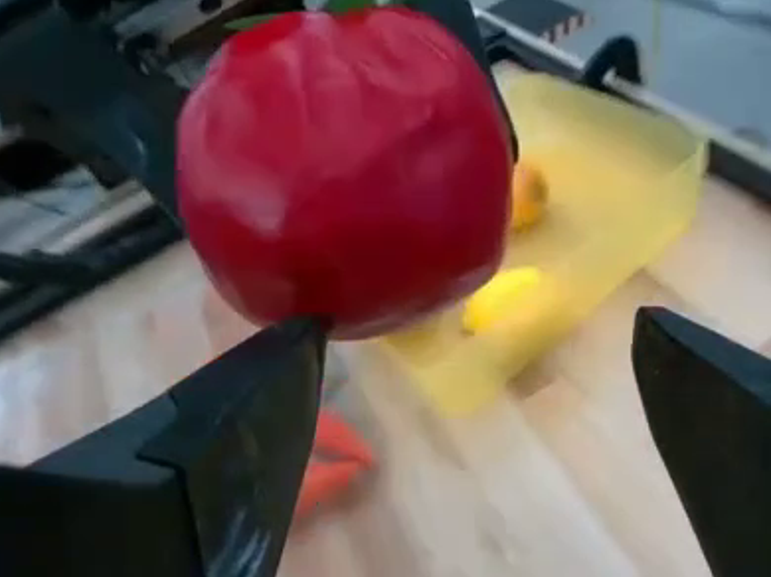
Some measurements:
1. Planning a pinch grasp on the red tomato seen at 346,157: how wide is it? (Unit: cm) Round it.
6 centimeters
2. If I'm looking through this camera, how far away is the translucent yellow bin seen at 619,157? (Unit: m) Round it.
0.52 meters
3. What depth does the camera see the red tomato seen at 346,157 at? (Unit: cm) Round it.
10 centimeters
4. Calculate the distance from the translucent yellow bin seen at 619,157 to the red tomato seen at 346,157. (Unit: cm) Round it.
46 centimeters
